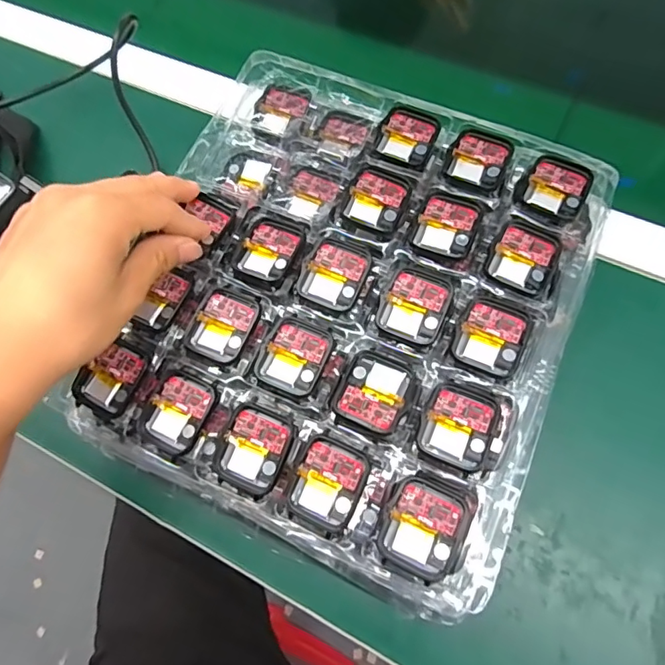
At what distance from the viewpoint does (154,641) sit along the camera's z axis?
48.4 centimetres

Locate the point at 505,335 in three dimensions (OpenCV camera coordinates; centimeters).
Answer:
(9.7, 0.2, 28.5)

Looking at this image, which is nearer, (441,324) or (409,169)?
(441,324)

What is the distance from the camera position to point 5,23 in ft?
1.903

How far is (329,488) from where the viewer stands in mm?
265

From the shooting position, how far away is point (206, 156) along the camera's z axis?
0.349m

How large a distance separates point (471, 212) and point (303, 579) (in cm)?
24.4

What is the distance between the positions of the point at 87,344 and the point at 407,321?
17.0cm

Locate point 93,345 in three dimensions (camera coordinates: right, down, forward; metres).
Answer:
(-0.120, 0.007, 0.255)

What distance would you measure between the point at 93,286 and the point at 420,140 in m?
0.223

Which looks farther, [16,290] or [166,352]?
[166,352]

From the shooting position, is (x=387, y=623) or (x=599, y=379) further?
(x=599, y=379)

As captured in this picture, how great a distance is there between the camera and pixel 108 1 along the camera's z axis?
4.123 ft

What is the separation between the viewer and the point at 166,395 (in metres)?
0.294

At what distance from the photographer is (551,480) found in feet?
1.047

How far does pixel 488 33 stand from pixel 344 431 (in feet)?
3.520

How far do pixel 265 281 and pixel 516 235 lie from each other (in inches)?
6.03

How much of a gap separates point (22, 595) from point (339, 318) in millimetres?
1050

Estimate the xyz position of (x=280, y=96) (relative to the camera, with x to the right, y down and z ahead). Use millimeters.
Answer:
(-38, -172, 370)

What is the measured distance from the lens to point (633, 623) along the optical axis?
0.288 metres

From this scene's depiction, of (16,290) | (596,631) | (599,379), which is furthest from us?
(599,379)

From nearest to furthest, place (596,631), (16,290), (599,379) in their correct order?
(16,290)
(596,631)
(599,379)

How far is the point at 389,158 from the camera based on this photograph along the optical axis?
0.337 m
